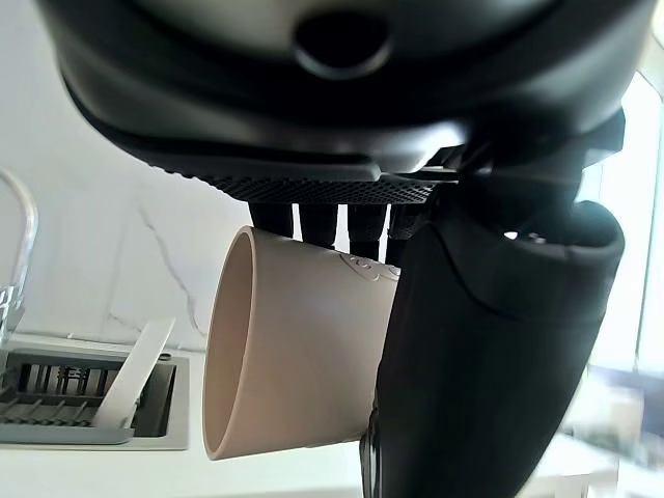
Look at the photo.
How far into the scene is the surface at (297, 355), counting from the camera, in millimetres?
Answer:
Somewhere near 96 mm.
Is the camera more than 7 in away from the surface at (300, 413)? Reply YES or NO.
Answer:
NO.
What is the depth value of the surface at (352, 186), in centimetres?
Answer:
Depth: 8.7 cm.
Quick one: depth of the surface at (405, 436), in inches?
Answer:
Approximately 2.9 in.
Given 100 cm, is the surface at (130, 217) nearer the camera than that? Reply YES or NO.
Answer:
YES.
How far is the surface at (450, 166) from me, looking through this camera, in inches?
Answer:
Roughly 2.5 in from the viewpoint.
